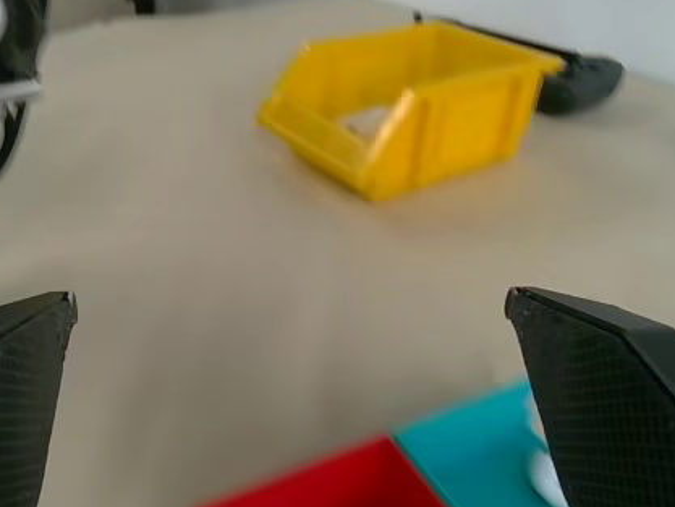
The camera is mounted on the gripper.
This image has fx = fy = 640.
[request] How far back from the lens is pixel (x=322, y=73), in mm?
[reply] About 478 mm
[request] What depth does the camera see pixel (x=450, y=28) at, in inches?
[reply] About 20.8 in
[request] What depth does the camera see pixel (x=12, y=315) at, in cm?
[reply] About 8.2 cm
